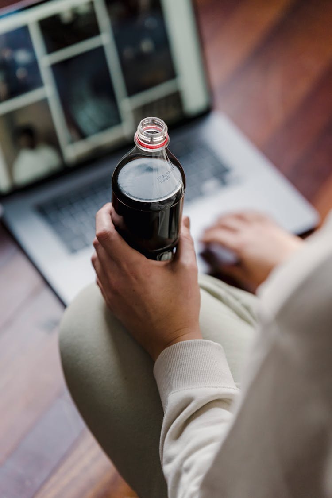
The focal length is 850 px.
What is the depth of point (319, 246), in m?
0.56
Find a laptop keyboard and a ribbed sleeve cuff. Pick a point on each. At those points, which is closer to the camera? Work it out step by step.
Laptop keyboard: pixel (98, 193), depth ≈ 121.6 cm
Ribbed sleeve cuff: pixel (192, 368), depth ≈ 82.6 cm
Comparison: 82.6 < 121.6
Closer to the camera: ribbed sleeve cuff
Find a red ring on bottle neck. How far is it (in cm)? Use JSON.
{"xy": [150, 146], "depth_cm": 78.7}
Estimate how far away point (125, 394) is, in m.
0.88
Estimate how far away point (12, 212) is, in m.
1.20
